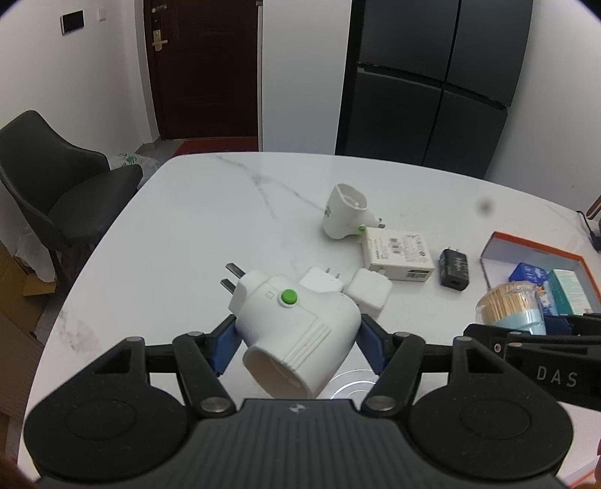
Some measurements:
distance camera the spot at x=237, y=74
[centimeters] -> Estimated at 164.3 cm.
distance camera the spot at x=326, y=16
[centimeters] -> Estimated at 77.4 cm.
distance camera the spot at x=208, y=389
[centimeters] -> Estimated at 6.7 cm.
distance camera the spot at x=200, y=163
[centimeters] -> Estimated at 46.2 cm.
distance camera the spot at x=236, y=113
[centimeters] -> Estimated at 188.2 cm.
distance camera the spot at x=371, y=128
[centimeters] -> Estimated at 115.1 cm.
